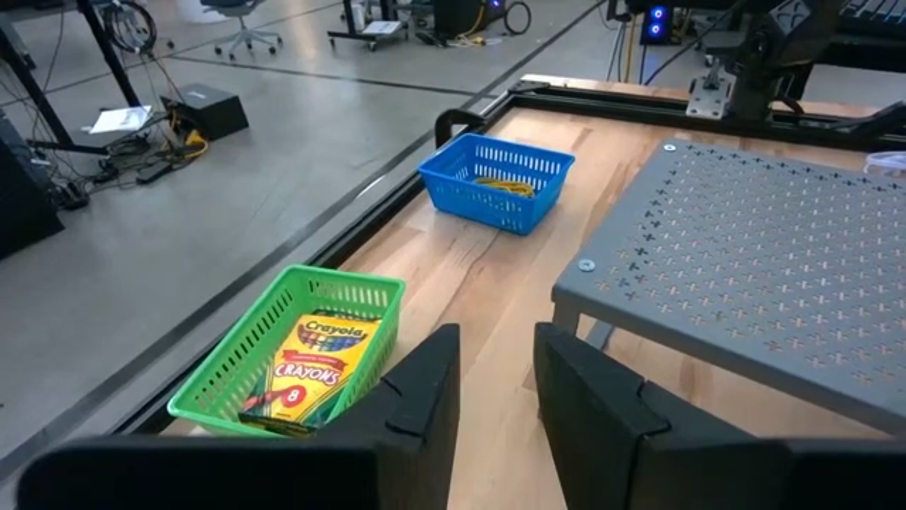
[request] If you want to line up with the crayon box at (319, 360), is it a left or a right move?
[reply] left
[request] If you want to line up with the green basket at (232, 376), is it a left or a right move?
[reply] left
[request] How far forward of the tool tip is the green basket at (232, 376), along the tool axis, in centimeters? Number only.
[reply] 18.8
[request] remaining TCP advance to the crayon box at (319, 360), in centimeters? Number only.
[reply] 20.1
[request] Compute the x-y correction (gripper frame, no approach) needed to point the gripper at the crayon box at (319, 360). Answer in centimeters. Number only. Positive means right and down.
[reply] -11.5, 13.4
